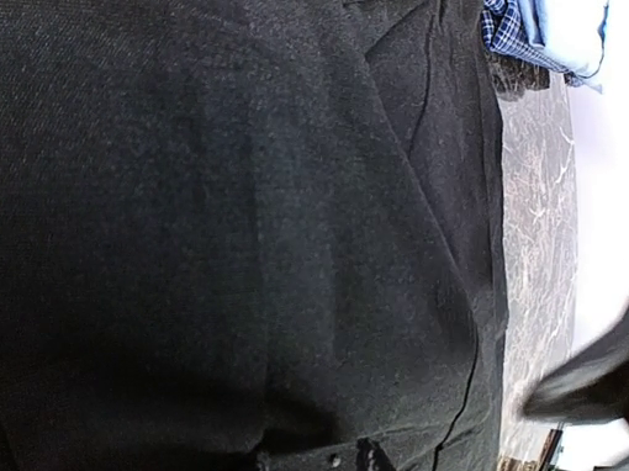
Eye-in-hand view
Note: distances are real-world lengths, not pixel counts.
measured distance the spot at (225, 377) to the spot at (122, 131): 5.1 centimetres
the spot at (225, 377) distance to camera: 8.1 centimetres
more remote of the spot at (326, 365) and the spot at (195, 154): The spot at (326, 365)
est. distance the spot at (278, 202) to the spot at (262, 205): 0.5 centimetres
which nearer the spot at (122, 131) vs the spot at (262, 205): The spot at (122, 131)
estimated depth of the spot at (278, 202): 9.0 centimetres
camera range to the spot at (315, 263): 9.9 centimetres
